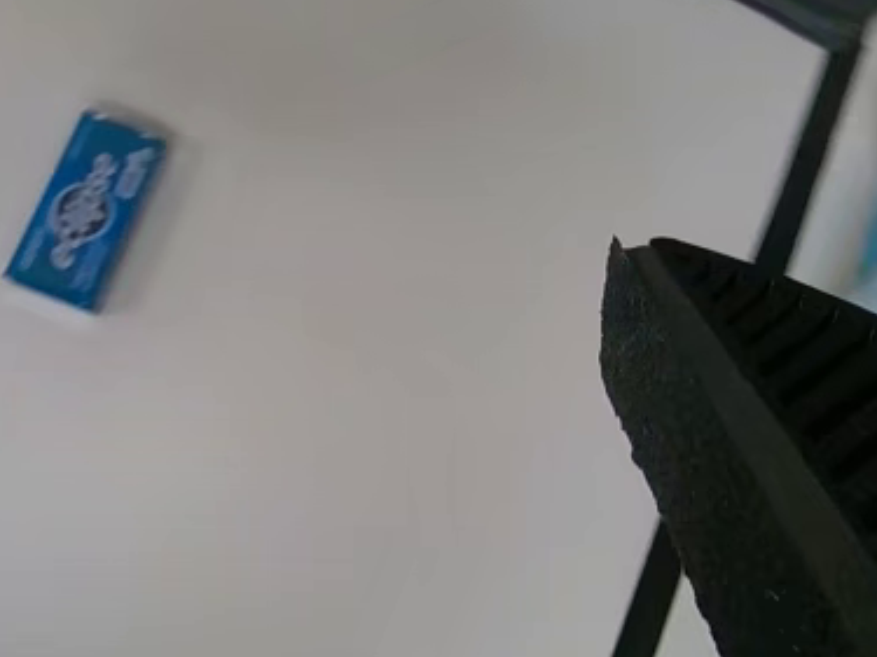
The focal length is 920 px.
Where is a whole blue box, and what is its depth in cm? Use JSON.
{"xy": [111, 162], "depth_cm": 38.4}
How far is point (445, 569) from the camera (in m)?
0.375
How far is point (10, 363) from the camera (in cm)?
37.3
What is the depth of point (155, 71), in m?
0.416
